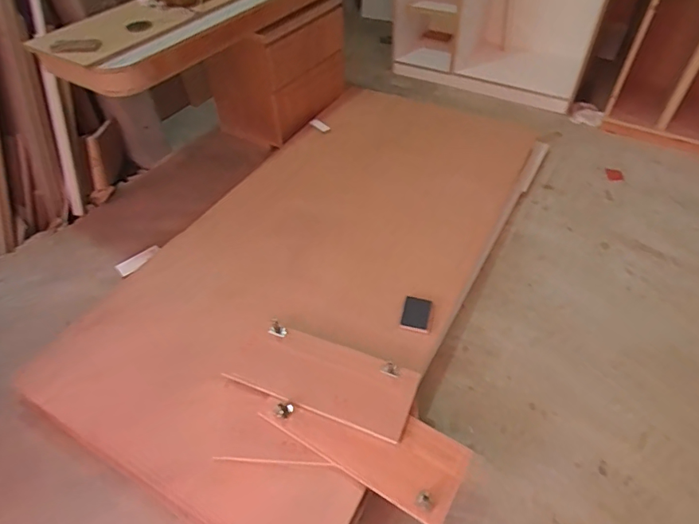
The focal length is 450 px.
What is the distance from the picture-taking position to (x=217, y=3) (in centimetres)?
209.2

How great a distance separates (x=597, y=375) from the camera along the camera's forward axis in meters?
1.660

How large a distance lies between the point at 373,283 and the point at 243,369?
0.566m

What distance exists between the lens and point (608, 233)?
7.007 feet

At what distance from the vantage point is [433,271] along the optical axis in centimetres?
182.8

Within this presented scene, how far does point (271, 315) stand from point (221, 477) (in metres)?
0.546

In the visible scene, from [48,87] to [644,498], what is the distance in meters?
2.802

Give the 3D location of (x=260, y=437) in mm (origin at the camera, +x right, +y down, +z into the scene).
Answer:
(-270, 534, 1368)

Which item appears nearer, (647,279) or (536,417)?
(536,417)

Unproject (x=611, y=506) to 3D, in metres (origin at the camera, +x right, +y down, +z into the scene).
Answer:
(0.781, 0.728, 1.339)

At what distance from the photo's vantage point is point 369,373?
1.465 metres

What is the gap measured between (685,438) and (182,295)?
183.1 cm

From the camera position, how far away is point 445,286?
5.892 feet

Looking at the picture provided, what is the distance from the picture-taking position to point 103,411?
145.0 cm

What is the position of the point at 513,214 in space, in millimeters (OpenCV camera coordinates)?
(803, -232, 2207)

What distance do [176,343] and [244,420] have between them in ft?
1.249

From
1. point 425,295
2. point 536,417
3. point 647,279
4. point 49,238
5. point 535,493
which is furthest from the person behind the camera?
point 49,238

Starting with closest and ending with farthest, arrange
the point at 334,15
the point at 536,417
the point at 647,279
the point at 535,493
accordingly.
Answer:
the point at 535,493 → the point at 536,417 → the point at 647,279 → the point at 334,15

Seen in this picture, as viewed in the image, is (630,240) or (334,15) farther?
(334,15)

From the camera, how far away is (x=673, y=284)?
1.928m

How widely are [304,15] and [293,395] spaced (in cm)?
207.7

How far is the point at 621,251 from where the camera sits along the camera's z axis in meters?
2.066

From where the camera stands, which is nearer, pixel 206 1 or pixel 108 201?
pixel 206 1
